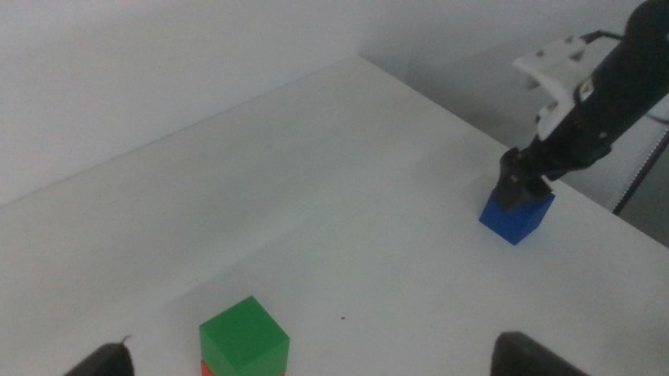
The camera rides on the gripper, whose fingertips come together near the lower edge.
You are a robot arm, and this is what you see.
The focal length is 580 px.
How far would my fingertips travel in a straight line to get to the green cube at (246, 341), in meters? 0.321
